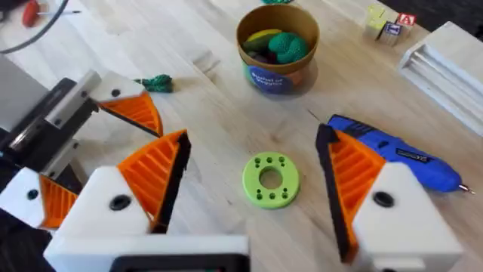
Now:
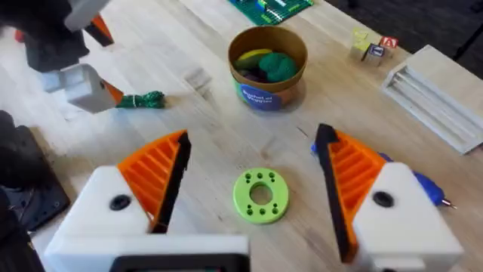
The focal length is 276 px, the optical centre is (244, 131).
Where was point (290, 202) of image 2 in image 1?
[300, 186]
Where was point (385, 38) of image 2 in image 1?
[402, 16]
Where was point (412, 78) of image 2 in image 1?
[430, 58]
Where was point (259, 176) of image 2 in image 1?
[269, 160]
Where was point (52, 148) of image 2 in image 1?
hidden
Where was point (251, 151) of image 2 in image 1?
[261, 135]
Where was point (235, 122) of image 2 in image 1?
[244, 106]
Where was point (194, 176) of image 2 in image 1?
[203, 161]
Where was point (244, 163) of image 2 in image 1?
[254, 148]
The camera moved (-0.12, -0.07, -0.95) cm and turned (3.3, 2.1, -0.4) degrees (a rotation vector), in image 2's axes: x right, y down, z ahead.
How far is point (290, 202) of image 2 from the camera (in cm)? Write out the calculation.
In image 1: (300, 186)
Lens distortion: small
Without the rotation = (300, 186) rotated by (-3.3, -2.1, 0.4) degrees = (290, 203)
Shift in y = 203 − 202 = 1 px, too small to triangulate
Depth ≈ 44.9 cm
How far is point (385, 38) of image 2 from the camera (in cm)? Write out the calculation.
In image 1: (402, 16)
Lens distortion: small
Without the rotation = (402, 16) rotated by (-3.3, -2.1, 0.4) degrees = (386, 37)
Shift in x = 386 − 385 = 1 px, too small to triangulate
Depth ≈ 62.4 cm
